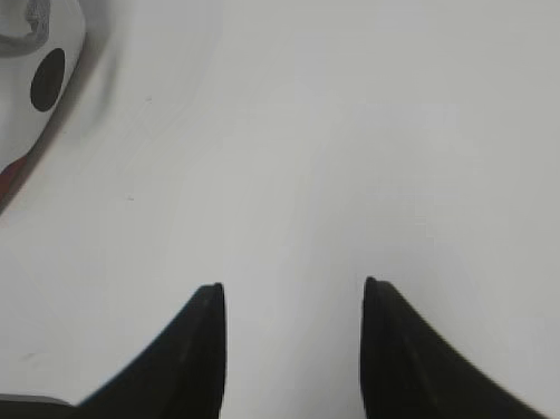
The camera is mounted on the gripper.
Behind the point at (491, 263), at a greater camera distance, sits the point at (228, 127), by 7.4 centimeters.
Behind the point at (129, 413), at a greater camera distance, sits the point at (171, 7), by 44.8 centimeters.
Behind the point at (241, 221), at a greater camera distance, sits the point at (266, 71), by 7.7 centimeters.
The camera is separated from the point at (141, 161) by 42.8 centimeters.
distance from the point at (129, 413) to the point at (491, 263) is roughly 33.7 centimeters
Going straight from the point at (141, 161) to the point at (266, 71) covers 13.3 centimeters.
